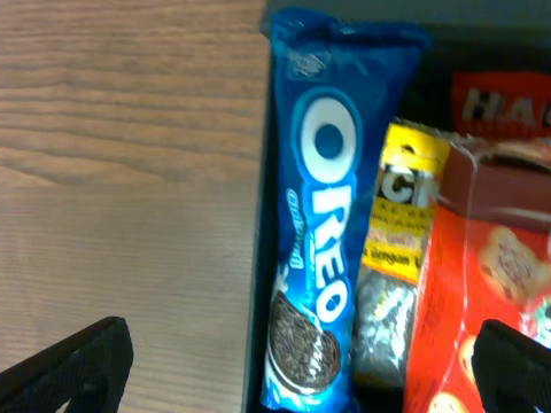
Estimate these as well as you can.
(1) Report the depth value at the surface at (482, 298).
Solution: 11.7 cm
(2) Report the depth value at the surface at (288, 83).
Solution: 13.5 cm
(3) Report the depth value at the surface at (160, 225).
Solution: 26.0 cm
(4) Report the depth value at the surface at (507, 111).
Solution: 17.0 cm
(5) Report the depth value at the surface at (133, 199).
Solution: 26.3 cm
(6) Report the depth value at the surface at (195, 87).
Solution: 23.9 cm
